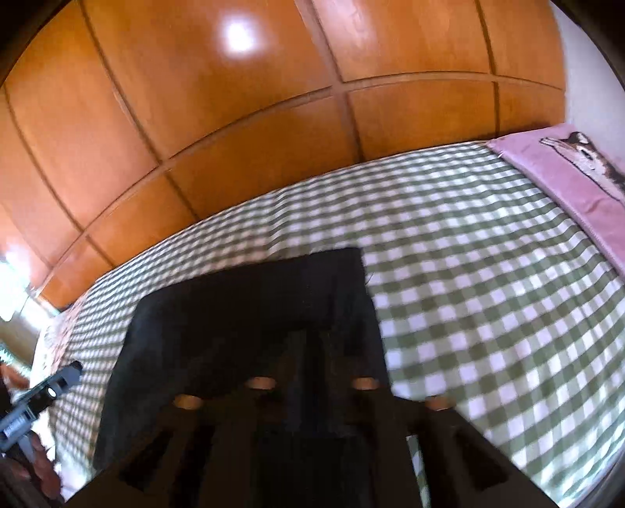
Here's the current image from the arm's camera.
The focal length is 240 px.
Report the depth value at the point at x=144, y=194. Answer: Approx. 43.0 centimetres.
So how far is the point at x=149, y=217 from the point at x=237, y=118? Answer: Approx. 31.4 centimetres.
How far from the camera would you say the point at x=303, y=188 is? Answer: Approx. 43.1 centimetres.
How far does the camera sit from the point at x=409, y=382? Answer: Approx. 16.4 centimetres.
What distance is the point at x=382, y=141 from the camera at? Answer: Approx. 44.8 centimetres.
